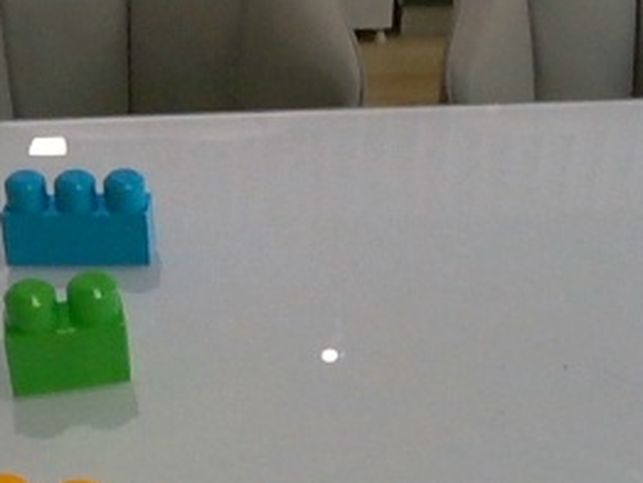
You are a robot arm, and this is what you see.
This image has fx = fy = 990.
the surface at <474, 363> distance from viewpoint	562 mm
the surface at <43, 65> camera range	1032 mm
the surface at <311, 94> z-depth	981 mm
